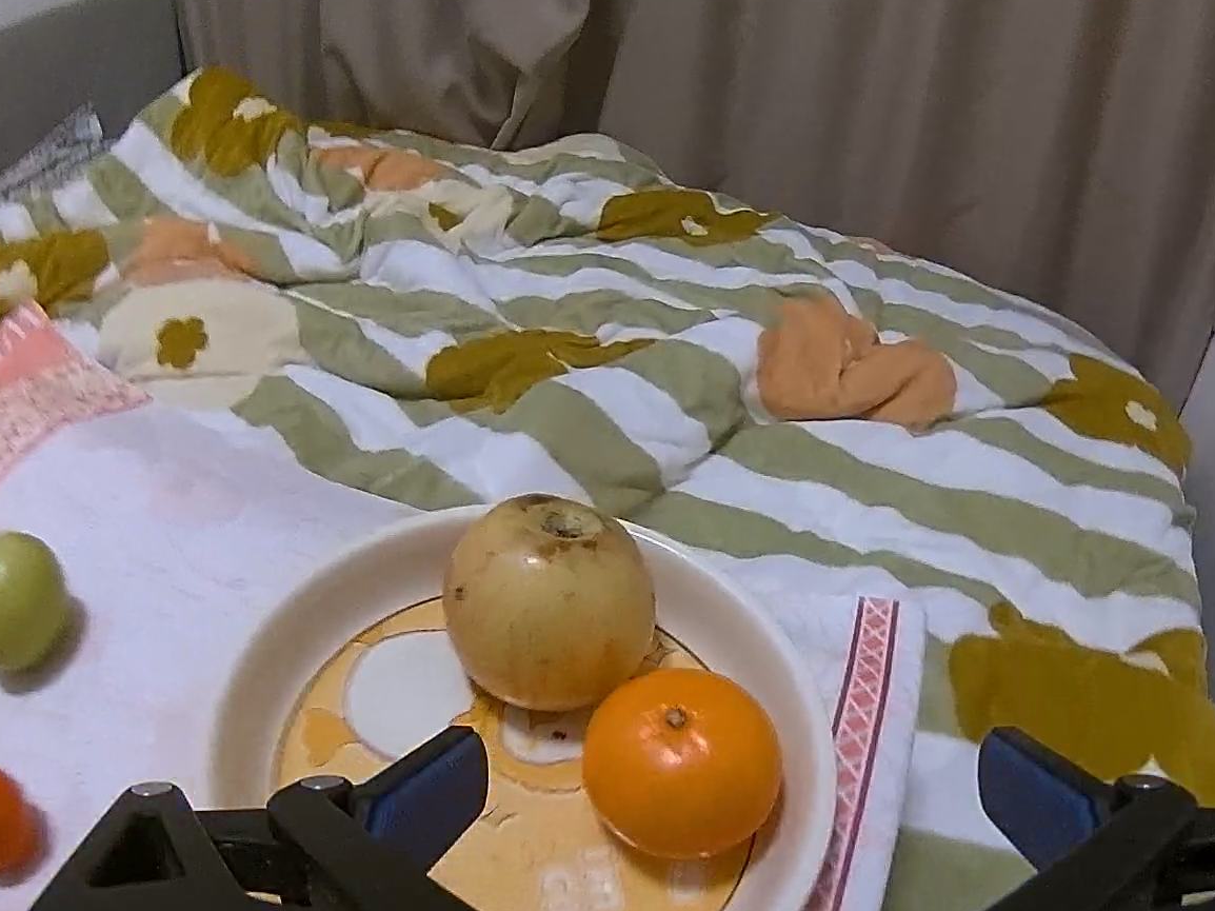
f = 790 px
Question: Give me the width of the small oval orange fruit at x=677, y=754, please. [meters]
Answer: 0.057 m.

Question: Camera-wise, the striped quilt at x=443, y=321 or the small oval orange fruit at x=677, y=754, which is closer?
Answer: The small oval orange fruit.

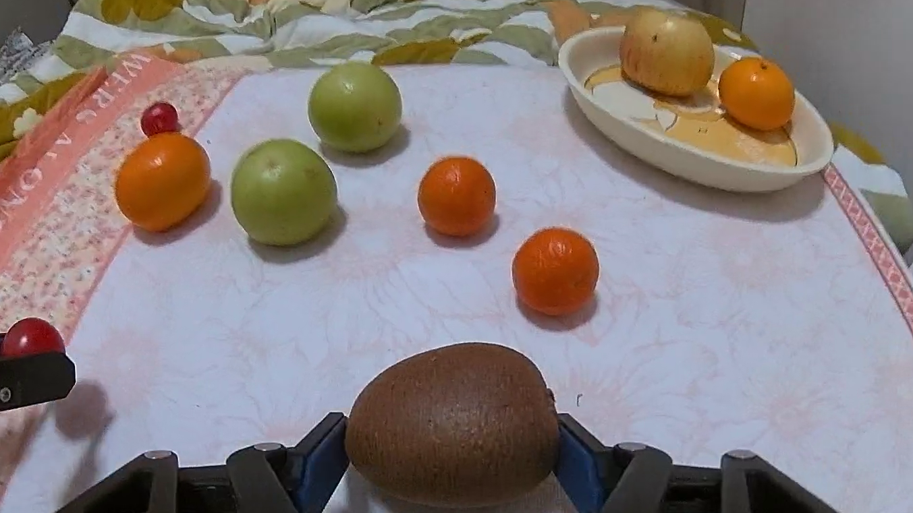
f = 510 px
Question: Give me the width of the brown kiwi, please. [meters]
Answer: 0.055 m.

Question: Camera-wise, the brown kiwi or the red cherry tomato at x=32, y=334, which is closer?
Answer: The brown kiwi.

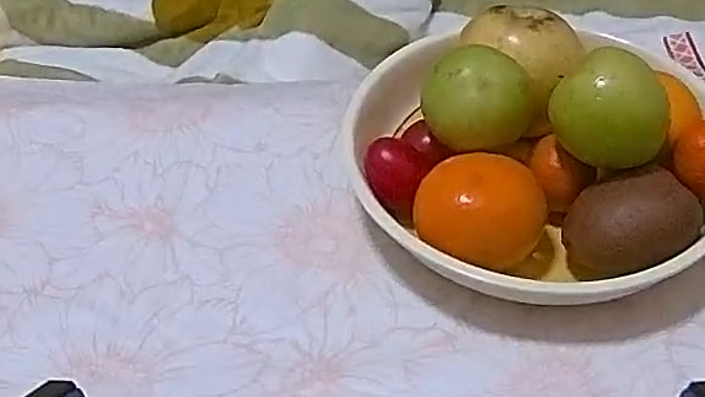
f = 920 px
Question: Give me the width of the kiwi, please. [meters]
Answer: 0.042 m.

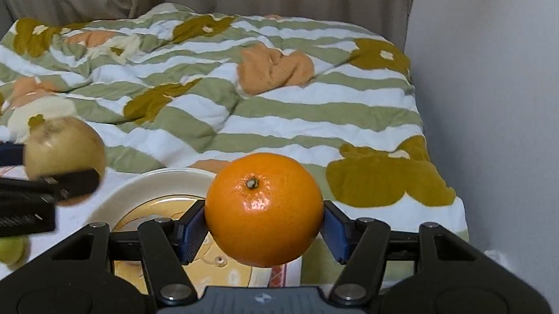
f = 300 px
Question: Give me the width of the large orange at x=263, y=203, please. [meters]
Answer: 0.050 m.

